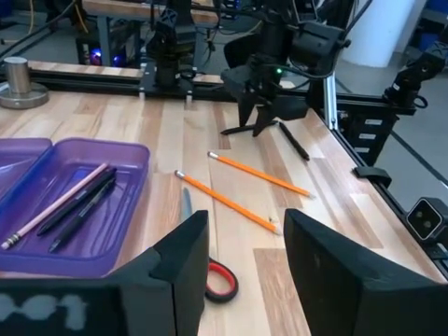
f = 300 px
The fingertips lie closer to one of the scissors and the orange pencil @ (189, 180): the scissors.
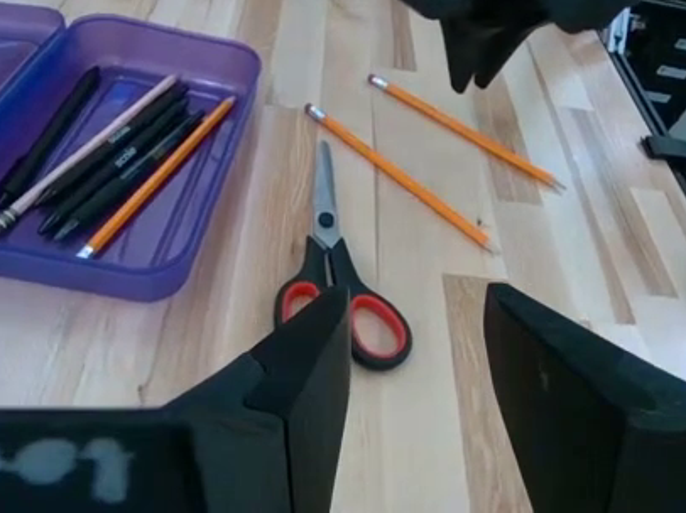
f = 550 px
The fingertips lie closer to one of the orange pencil @ (397, 91) and the scissors: the scissors.
